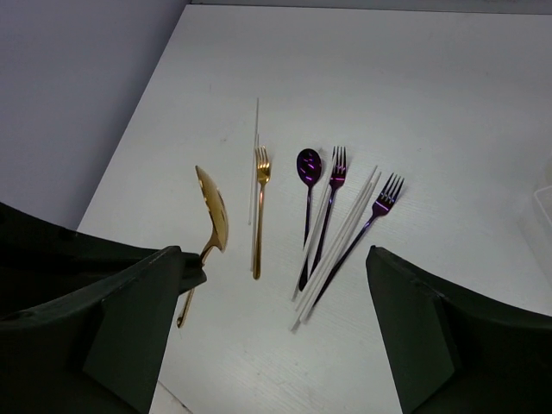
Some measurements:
- Can you estimate how far the spot at pixel (272, 290) is from the spot at pixel (223, 117)? Give it in inches.
- roughly 13.1 in
- Where along the depth axis is the spot at pixel (318, 254), counting from the camera? Give it in inches.
- roughly 18.9 in
- I'd like to know which is nearer the camera: the spot at pixel (126, 392) or the spot at pixel (223, 117).
- the spot at pixel (126, 392)
